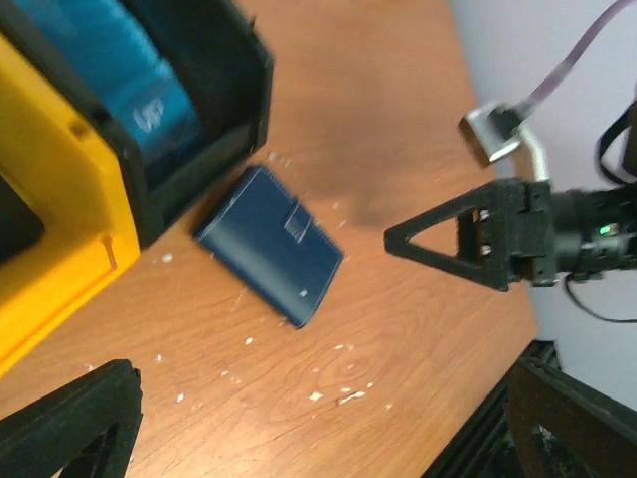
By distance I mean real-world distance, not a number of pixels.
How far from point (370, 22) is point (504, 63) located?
33.4 centimetres

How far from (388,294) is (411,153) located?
0.617 feet

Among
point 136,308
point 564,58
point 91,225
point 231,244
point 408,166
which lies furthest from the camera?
point 564,58

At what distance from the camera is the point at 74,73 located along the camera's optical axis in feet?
0.496

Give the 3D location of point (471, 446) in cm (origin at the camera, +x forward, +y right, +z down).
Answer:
(44.5, 17.4, 23.6)

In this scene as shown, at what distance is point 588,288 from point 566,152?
22.8cm

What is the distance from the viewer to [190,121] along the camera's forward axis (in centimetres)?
26.5

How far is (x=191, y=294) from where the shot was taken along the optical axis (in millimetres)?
252

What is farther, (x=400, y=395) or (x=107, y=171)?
(x=400, y=395)

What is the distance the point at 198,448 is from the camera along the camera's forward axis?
9.24 inches

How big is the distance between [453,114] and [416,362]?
1.264ft

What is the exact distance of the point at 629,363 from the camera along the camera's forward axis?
63.4cm

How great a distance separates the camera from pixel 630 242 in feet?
0.822

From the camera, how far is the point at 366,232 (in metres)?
0.392

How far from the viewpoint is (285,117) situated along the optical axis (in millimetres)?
344

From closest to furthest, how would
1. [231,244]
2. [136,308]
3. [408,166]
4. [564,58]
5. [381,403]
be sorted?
[136,308] < [231,244] < [381,403] < [408,166] < [564,58]

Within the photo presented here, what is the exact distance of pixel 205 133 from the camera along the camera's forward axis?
276mm

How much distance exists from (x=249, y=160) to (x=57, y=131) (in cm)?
16.6

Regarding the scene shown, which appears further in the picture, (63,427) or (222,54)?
(222,54)

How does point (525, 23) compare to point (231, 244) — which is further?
point (525, 23)

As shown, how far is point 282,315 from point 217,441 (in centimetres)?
9.2

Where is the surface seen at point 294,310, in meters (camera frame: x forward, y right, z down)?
(0.286, -0.018, 0.052)

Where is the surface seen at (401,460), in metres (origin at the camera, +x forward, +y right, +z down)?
(0.360, 0.076, 0.204)
